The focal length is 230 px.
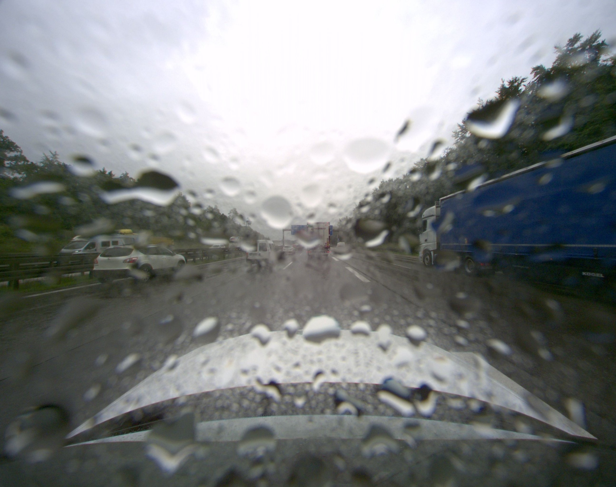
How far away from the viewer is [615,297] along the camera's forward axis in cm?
546

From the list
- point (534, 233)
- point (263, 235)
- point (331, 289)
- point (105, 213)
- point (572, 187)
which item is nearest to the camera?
point (572, 187)

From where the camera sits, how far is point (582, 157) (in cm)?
595

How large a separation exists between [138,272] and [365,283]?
355 inches

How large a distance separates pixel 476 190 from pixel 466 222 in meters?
1.41

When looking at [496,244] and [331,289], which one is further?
[331,289]

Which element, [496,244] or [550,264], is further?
[496,244]

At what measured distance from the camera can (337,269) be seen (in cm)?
2546

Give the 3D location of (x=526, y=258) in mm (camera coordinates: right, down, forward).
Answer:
(7472, 548, 8035)

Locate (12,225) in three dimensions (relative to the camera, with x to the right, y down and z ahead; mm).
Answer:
(-46980, -2622, 36104)

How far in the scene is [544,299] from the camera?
6.11 metres

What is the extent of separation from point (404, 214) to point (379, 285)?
166 feet

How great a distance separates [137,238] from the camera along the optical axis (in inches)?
1114

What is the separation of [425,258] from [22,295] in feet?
60.3

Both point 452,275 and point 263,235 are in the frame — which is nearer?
point 452,275

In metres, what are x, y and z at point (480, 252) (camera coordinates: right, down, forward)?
(7.04, 0.41, 9.64)

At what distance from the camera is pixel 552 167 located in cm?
674

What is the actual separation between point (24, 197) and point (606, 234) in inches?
2519

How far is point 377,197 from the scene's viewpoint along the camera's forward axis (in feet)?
227

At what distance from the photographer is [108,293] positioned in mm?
8622

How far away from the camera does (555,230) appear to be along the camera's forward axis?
6646 millimetres

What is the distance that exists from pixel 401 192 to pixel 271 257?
4704 centimetres

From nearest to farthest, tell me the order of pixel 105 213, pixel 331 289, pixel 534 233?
pixel 534 233
pixel 331 289
pixel 105 213
